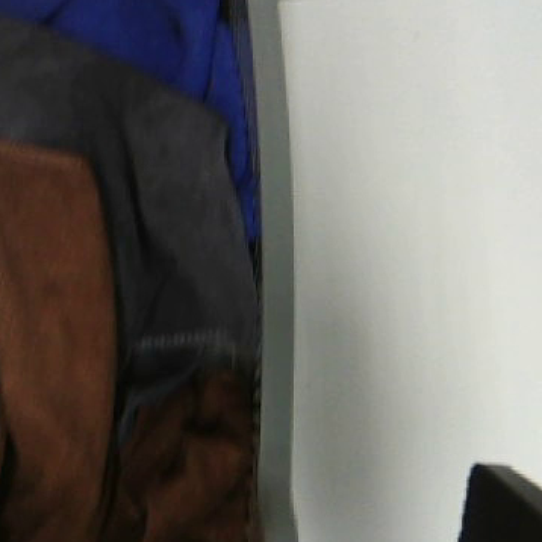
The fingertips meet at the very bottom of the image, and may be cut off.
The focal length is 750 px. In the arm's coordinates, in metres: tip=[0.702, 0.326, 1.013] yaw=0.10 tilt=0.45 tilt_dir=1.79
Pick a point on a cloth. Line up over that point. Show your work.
Cloth: at (173, 35)
Going straight down, the gripper lands at: (241, 434)
Offset right in the image ~ -0.037 m
Offset up in the image ~ 0.198 m
Image right, in the arm's axes = (cos(yaw), sin(yaw)) = (cos(0.10), sin(0.10)) = (0.995, 0.100)
Image up, in the arm's axes = (-sin(yaw), cos(yaw)) = (-0.100, 0.995)
Move = offset right * image right + offset up * image up = -0.037 * (0.995, 0.100) + 0.198 * (-0.100, 0.995) = (-0.057, 0.193) m
New position = tip + move = (0.702, 0.326) + (-0.057, 0.193) = (0.645, 0.519) m
Length of the move = sqrt((-0.057)**2 + 0.193**2) = 0.201 m
Lined up already (within 0.02 m)? 0.201 >= 0.02, so no
